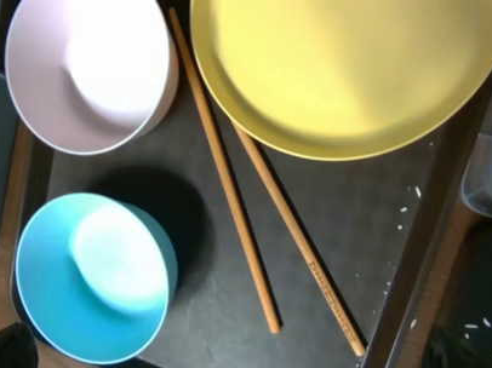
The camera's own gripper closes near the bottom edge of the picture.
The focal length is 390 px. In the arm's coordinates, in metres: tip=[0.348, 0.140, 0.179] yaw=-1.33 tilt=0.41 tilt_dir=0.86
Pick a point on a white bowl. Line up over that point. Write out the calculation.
White bowl: pixel (91, 64)
Going straight down, the gripper lands at: (290, 241)
Error right in the picture: about -0.151 m
Error up in the picture: about 0.128 m
Picture right, in the arm's axes = (cos(yaw), sin(yaw)) = (cos(-1.33), sin(-1.33)) = (0.238, -0.971)
Picture up, in the arm's axes = (-sin(yaw), cos(yaw)) = (0.971, 0.238)
Move = error right * picture right + error up * picture up = -0.151 * (0.238, -0.971) + 0.128 * (0.971, 0.238) = (0.088, 0.177) m
Target = tip + move = (0.348, 0.140) + (0.088, 0.177) = (0.436, 0.317) m
Distance to move = sqrt(0.088^2 + 0.177^2) = 0.198 m
Lined up before moving (within 0.02 m)? 0.198 >= 0.02, so no
